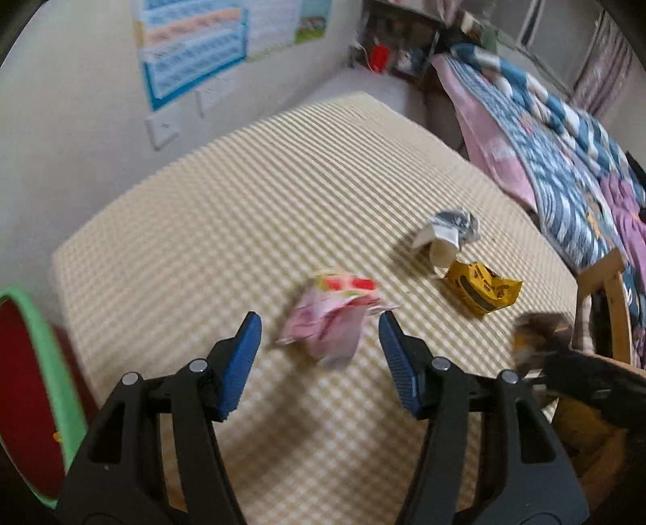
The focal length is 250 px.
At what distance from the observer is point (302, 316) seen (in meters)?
0.151

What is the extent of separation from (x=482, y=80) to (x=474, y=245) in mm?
1097

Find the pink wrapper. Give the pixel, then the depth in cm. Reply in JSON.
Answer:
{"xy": [331, 319], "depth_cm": 14.9}

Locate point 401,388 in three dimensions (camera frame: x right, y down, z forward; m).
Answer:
(0.028, 0.046, 0.075)

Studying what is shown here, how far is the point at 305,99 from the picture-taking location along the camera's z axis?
1.249 metres

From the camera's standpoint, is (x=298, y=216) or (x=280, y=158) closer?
(x=298, y=216)

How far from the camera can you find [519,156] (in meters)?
0.345

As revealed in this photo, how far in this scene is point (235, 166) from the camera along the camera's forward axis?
9.76 inches

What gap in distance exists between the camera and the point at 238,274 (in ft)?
0.617

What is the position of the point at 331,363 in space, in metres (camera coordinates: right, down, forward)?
(0.006, 0.067, 0.144)

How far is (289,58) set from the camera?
835 mm

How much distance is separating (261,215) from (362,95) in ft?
1.103

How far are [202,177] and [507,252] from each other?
0.373m

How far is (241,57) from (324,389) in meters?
0.864

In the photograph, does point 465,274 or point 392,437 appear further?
point 465,274

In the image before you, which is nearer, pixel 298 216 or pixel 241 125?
pixel 298 216

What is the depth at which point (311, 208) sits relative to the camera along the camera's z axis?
0.232 m

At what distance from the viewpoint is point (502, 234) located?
0.266m

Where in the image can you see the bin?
(40, 364)
